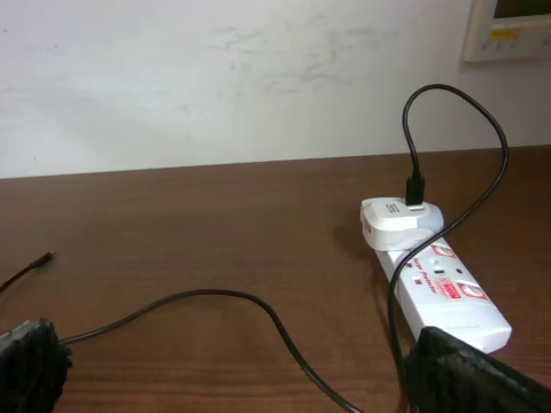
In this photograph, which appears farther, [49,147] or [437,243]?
[49,147]

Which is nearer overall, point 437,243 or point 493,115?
point 437,243

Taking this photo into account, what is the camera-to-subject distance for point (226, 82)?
22.25 inches

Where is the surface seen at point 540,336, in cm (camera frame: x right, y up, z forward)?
(20.7, -10.3, 31.3)

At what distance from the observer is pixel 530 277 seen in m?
0.375

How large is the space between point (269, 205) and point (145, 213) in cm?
16.8

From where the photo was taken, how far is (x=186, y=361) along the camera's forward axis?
287mm

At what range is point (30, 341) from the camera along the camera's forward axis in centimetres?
8.2

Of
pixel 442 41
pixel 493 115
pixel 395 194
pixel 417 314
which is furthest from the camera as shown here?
pixel 493 115

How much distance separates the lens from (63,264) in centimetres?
39.6

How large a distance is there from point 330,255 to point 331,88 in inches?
11.61

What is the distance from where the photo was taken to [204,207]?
1.649ft

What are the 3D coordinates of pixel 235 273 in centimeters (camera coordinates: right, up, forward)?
(-4.1, -6.9, 38.1)

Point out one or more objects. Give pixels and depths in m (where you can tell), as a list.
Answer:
- white adapter (397,221): 0.358 m
- cable (209,293)

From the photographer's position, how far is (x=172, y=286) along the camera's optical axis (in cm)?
36.5

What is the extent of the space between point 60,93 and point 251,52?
1.000 ft

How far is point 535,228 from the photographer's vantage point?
1.470 ft

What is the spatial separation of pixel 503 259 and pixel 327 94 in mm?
332
